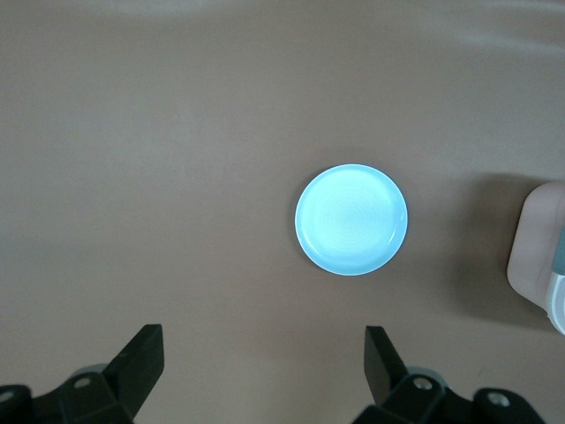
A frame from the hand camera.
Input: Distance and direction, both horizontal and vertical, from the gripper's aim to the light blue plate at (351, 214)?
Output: Correction is 12.2 cm right and 2.8 cm up.
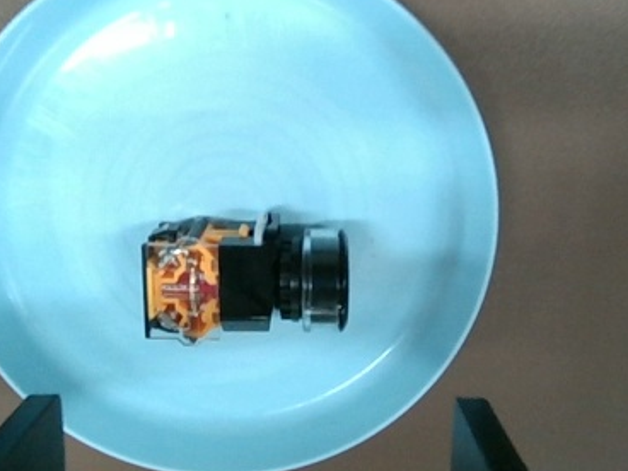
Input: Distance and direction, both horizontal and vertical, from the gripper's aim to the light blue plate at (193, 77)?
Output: Correction is 2.6 cm left and 9.2 cm up.
